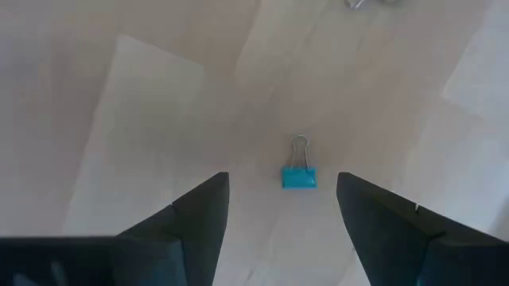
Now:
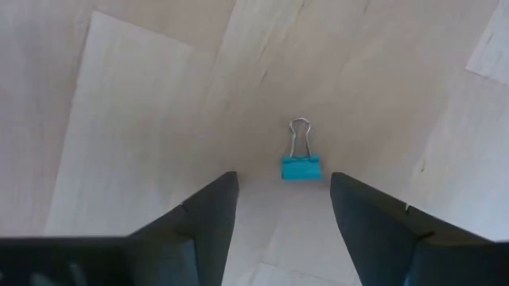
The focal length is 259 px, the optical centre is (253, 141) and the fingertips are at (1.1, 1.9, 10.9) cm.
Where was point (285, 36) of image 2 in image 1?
[293, 64]
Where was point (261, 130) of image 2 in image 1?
[265, 145]
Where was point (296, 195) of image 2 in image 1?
[293, 202]
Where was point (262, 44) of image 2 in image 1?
[271, 69]
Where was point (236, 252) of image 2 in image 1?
[233, 252]
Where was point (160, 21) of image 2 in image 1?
[181, 46]
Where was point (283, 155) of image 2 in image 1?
[284, 166]
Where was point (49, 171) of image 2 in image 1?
[68, 172]
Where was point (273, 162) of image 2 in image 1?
[274, 172]
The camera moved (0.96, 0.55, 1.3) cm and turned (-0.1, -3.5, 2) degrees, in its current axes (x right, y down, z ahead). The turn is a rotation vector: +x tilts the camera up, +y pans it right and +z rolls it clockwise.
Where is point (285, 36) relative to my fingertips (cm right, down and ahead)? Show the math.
Same point in image 1: (293, 64)
Lens distortion: small
Corrected for the turn = (293, 64) rotated by (0.1, 3.5, -2) degrees = (307, 61)
Disparity in y = 61 - 36 = 25 px
Pixels from centre = 61 - 141 = -80 px
Depth = (focal length * move down - pixels from centre * move ahead) / disparity = (259 * 0.55 - (-80) * 1.3) / 25 = (142.45 - (-104)) / 25 = 246.45 / 25 = 9.9 cm
Right of the camera = (x - centre x) * depth / focal length = (285 - 253) * 9.9 / 259 = 1.2 cm
Down from the camera = (y - centre y) * depth / focal length = (36 - 141) * 9.9 / 259 = -4.0 cm
Offset = (right, down, depth) - fingertips = (1.2, -4.0, 9.9) - (1.1, 1.9, 10.9) = (0.1, -5.9, -1.0) cm
Is that point where the fingertips would close? no
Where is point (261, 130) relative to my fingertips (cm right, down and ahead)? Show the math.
Same point in image 1: (265, 145)
Lens distortion: small
Corrected for the turn = (265, 145) rotated by (0.1, 3.5, -2) degrees = (281, 144)
Disparity in x = 281 - 261 = 20 px
Pixels from centre = 281 - 253 = 28 px
Depth = (focal length * move right - pixels from centre * move ahead) / disparity = (259 * 0.96 - 28 * 1.3) / 20 = (248.64 - 36.4) / 20 = 212.24 / 20 = 10.6 cm
Right of the camera = (x - centre x) * depth / focal length = (261 - 253) * 10.6 / 259 = 0.3 cm
Down from the camera = (y - centre y) * depth / focal length = (130 - 141) * 10.6 / 259 = -0.5 cm
Offset = (right, down, depth) - fingertips = (0.3, -0.5, 10.6) - (1.1, 1.9, 10.9) = (-0.8, -2.4, -0.3) cm
Is that point where the fingertips would close? no
